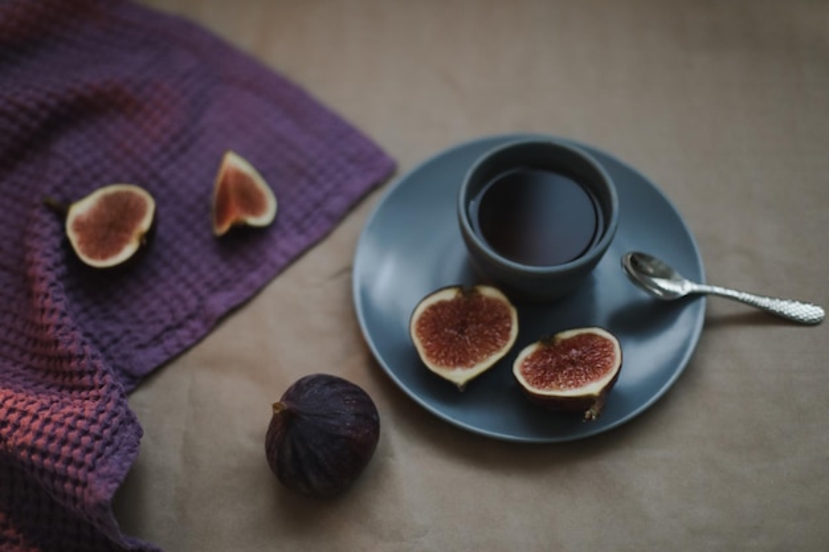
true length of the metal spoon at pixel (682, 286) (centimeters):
9.7
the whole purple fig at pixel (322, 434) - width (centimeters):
5.4
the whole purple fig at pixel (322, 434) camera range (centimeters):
51.7
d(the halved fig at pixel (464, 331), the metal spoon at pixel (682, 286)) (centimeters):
10.5
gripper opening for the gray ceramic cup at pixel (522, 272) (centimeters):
7.4
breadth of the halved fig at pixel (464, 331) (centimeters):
5.0
